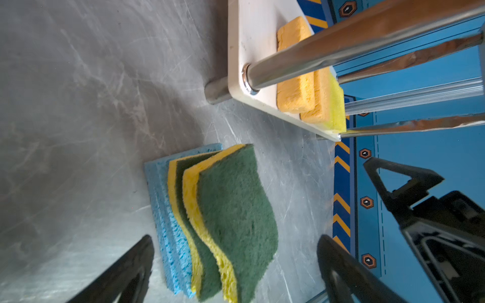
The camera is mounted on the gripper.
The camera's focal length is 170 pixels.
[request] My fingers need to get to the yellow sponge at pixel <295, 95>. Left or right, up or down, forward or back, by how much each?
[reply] right: 7.3 centimetres; up: 5.0 centimetres; forward: 14.5 centimetres
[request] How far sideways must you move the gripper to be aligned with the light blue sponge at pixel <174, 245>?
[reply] left: 5.4 centimetres
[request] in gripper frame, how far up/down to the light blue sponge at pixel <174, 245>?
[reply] down: 5.2 centimetres
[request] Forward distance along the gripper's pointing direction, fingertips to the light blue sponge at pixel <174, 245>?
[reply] ~3.8 centimetres
